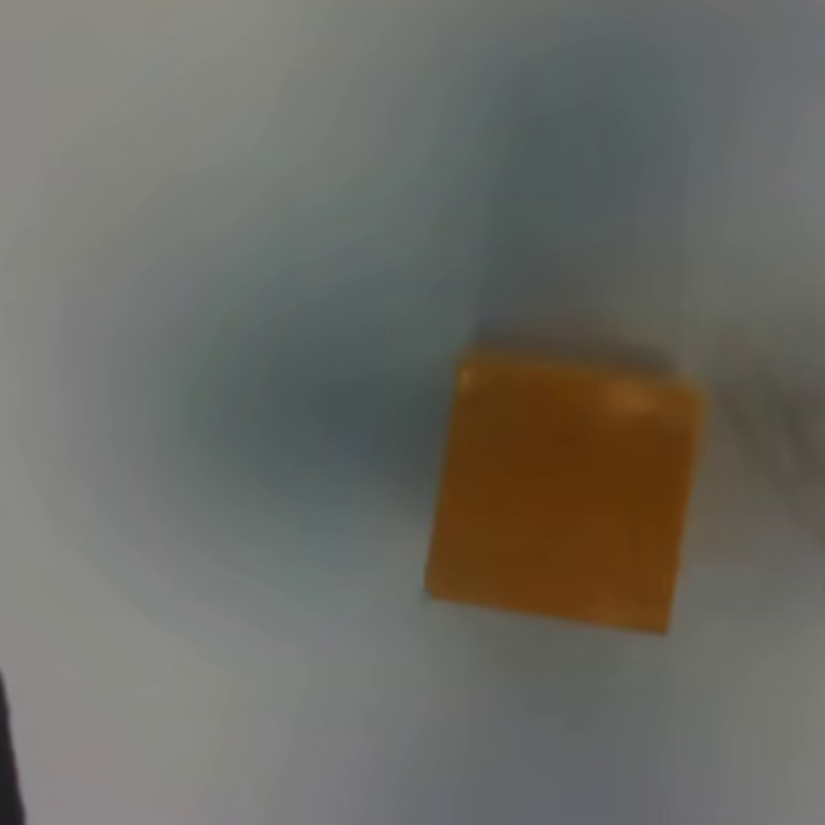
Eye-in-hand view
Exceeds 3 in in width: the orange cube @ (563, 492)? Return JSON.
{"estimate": false}
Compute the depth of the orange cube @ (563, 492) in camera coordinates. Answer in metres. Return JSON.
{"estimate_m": 0.216}
